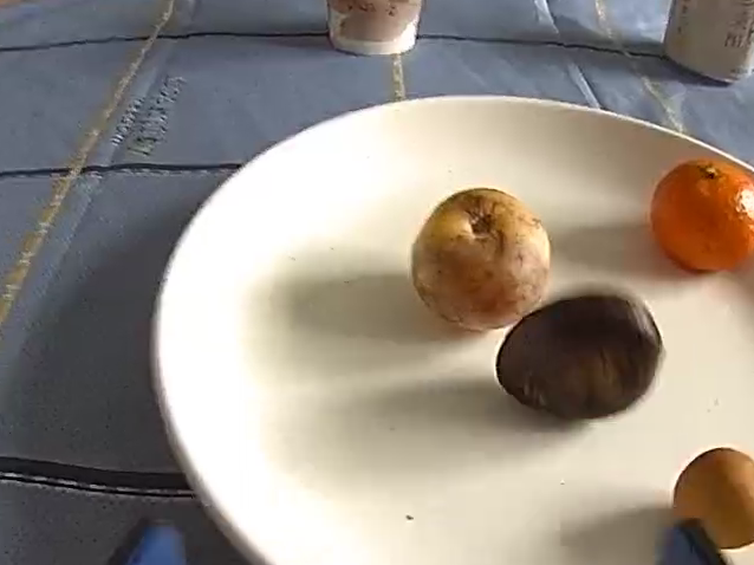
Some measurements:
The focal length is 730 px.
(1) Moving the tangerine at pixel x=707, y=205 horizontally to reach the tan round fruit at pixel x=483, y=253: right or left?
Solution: left
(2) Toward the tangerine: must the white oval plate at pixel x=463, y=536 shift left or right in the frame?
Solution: right
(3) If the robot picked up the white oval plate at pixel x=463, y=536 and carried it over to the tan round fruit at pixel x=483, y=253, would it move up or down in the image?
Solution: up
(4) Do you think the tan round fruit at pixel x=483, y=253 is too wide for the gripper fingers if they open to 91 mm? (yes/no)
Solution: no
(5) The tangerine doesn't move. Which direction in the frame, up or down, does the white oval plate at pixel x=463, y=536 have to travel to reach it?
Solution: up
